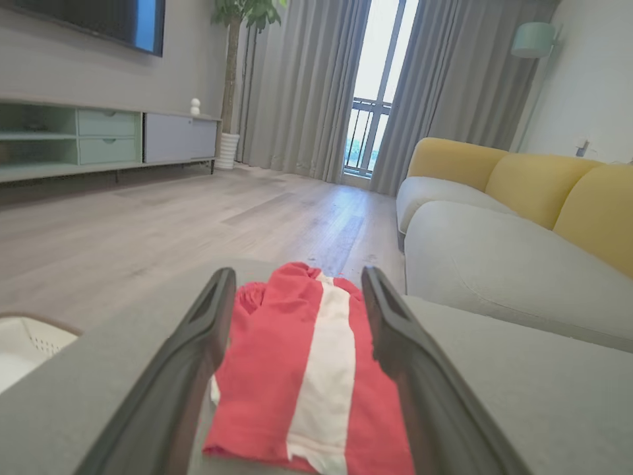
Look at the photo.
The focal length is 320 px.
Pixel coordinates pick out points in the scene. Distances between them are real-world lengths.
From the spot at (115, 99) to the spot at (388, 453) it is 267 cm.
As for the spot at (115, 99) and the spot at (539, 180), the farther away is the spot at (115, 99).
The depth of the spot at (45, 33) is 163 cm.
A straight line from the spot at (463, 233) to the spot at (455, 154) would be 196 cm long.
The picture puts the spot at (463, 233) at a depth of 99 cm.
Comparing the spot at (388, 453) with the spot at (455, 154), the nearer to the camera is the spot at (388, 453).
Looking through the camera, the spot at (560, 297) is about 64 cm away.
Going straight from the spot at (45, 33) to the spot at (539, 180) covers 276 cm.
